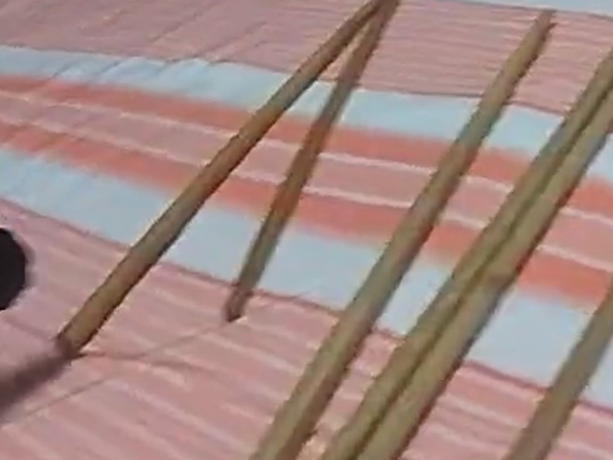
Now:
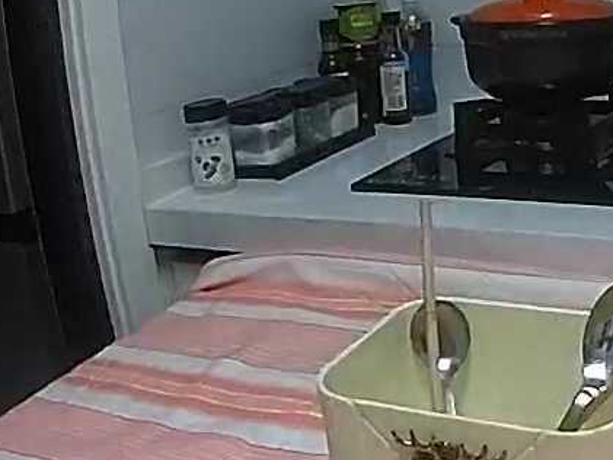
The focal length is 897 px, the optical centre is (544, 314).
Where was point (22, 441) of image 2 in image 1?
out of view
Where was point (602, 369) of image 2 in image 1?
out of view
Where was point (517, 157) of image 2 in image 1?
out of view
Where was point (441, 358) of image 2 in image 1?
out of view
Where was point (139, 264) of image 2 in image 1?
out of view
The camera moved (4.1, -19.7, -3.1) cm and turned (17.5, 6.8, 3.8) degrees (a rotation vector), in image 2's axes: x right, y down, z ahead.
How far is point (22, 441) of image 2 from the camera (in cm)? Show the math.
Match in image 1: out of view, so can't triangulate
Depth by eye ~ 61.8 cm
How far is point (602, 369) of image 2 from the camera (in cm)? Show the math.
Match in image 1: out of view, so can't triangulate
Depth by eye ~ 48.3 cm
